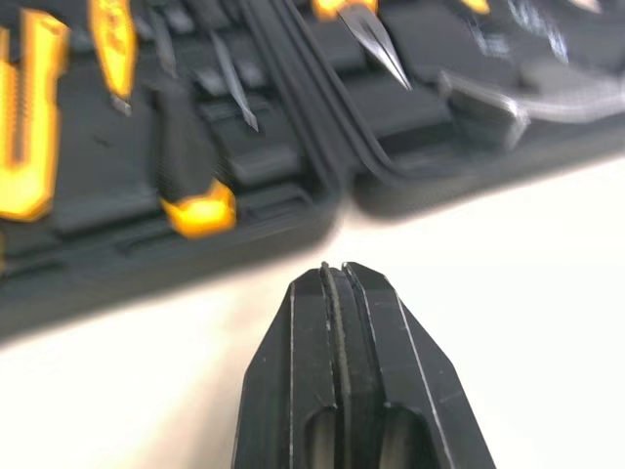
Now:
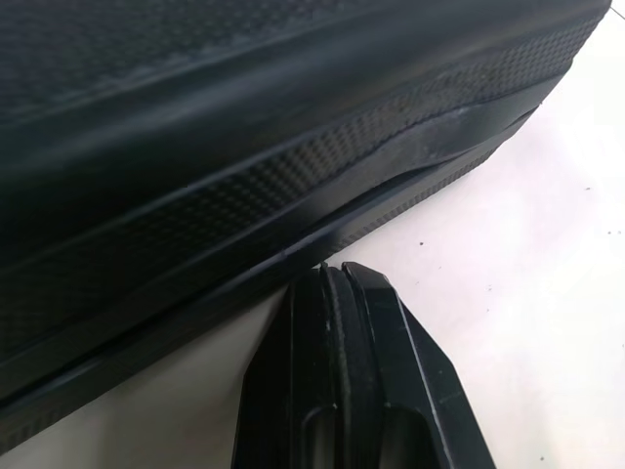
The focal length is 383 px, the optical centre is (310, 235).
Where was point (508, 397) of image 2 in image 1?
[576, 394]
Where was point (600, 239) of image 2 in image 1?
out of view
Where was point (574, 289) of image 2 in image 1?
out of view
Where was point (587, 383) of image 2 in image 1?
out of view
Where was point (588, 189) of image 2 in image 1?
out of view
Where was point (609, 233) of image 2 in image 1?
out of view
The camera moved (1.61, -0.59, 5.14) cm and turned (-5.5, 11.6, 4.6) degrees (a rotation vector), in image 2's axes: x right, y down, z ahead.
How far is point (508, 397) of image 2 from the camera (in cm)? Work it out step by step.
In image 1: (576, 394)
Lens distortion: too large to triangulate
Depth by eye ≈ 9.0 cm
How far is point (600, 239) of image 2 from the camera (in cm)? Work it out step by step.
In image 1: out of view, so can't triangulate
Depth by eye ≈ 11.4 cm
